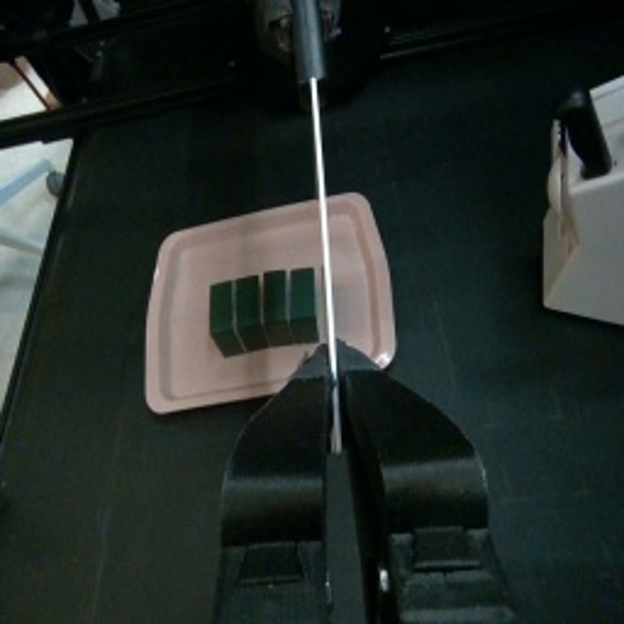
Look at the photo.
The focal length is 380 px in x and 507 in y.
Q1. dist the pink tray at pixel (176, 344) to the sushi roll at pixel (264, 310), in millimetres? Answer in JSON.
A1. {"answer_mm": 101}

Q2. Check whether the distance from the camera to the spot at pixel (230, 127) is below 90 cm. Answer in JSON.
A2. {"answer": true}

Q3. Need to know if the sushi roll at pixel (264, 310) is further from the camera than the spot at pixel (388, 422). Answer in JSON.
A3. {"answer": true}

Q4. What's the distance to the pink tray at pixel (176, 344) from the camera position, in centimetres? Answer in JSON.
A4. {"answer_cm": 36.3}

